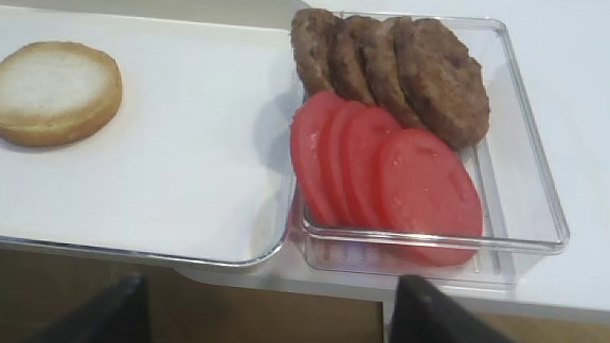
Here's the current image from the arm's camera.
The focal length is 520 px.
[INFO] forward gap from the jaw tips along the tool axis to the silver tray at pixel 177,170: 0.222 m
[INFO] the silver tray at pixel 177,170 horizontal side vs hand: left
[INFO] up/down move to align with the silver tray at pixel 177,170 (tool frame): down by 0.036 m
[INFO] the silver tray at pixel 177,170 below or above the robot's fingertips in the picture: above
